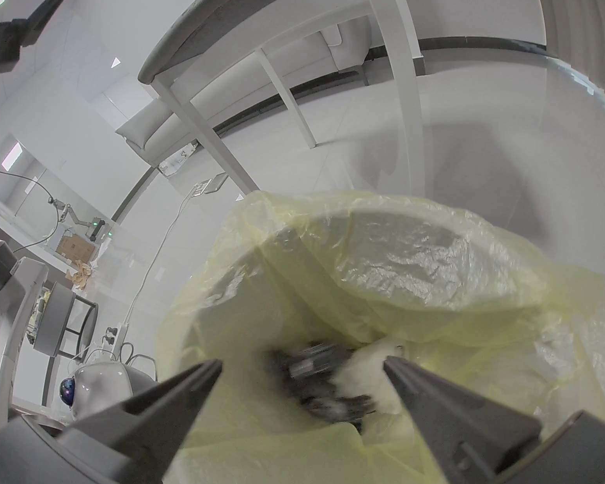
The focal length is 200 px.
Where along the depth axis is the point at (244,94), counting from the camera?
110.2cm
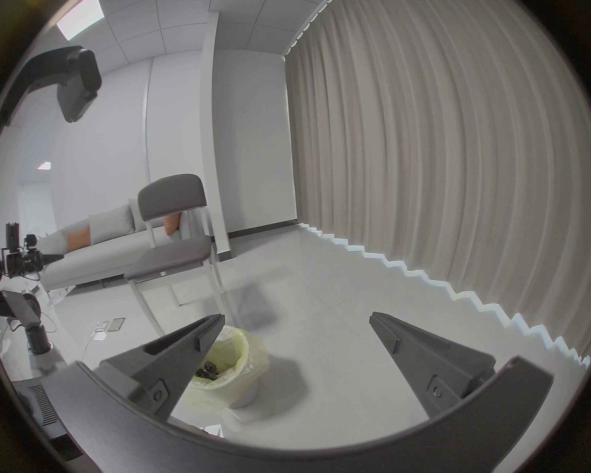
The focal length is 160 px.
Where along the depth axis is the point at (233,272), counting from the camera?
131.4cm
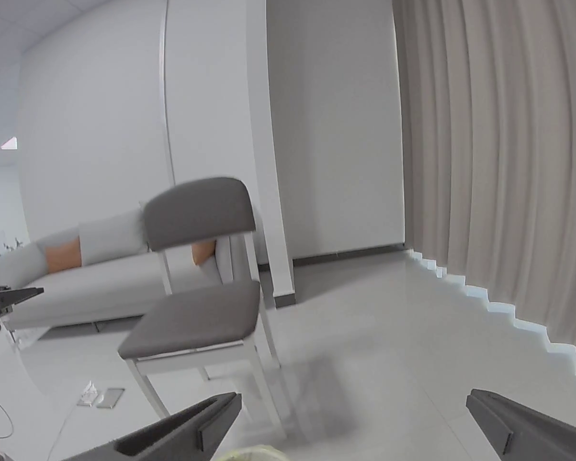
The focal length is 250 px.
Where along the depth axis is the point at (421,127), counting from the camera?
178.2cm
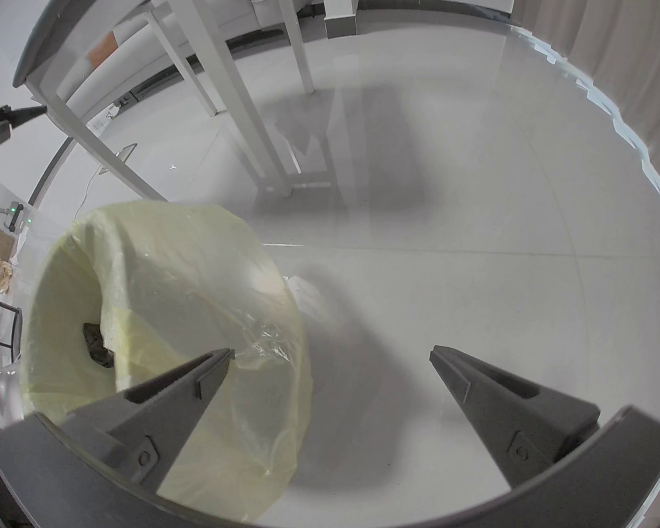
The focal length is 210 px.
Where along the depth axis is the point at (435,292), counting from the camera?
27.7cm
